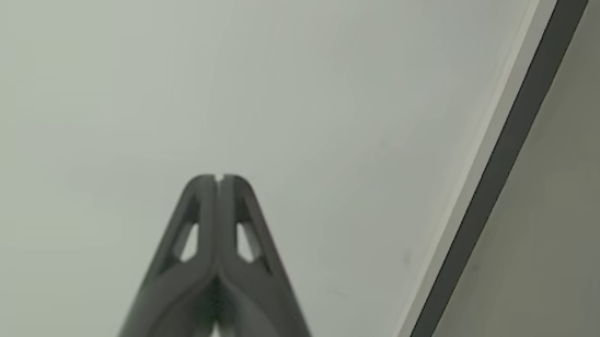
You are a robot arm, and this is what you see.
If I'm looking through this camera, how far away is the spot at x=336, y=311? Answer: Approx. 91.3 cm.
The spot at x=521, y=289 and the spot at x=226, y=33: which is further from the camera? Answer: The spot at x=521, y=289.
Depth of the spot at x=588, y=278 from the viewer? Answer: Approx. 67.6 cm.
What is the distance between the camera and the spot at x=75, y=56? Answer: Approx. 60.1 cm.
